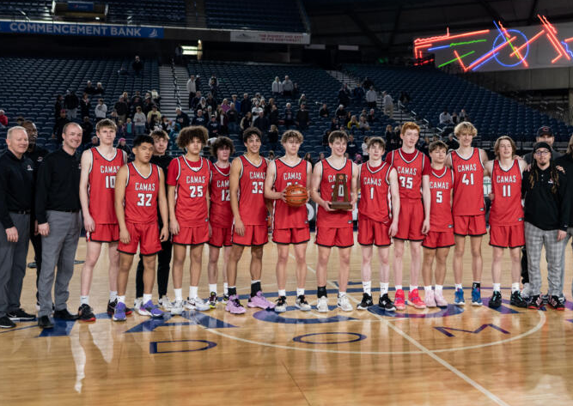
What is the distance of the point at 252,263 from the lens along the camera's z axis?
5.89 metres

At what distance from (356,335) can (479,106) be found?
20.7 m

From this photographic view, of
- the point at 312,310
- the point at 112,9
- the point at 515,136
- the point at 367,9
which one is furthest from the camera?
the point at 367,9

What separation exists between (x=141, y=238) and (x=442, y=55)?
27944mm

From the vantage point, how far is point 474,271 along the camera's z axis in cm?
608

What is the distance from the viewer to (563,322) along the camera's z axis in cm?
538

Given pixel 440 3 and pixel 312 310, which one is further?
pixel 440 3

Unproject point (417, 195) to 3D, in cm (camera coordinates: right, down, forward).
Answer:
(135, -8, 589)

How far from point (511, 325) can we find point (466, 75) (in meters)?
26.4

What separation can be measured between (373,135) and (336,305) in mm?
13427

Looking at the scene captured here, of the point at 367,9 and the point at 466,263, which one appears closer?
the point at 466,263

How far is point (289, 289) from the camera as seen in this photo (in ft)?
22.9

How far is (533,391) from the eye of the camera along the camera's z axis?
12.2 ft

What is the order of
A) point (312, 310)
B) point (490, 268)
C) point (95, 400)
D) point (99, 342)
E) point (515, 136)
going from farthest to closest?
point (515, 136) > point (490, 268) > point (312, 310) > point (99, 342) > point (95, 400)

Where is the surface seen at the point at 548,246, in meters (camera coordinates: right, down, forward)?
(2.66, 0.44, 5.81)

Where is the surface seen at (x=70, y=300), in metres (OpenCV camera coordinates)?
(-2.36, 1.07, 6.32)

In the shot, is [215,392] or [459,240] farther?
[459,240]

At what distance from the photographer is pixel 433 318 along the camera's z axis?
5.55 metres

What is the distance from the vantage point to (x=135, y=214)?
5401 millimetres

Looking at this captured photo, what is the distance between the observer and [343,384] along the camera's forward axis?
388 centimetres

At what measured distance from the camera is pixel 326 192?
230 inches

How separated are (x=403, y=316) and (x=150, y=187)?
2748mm

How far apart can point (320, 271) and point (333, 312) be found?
0.44 metres
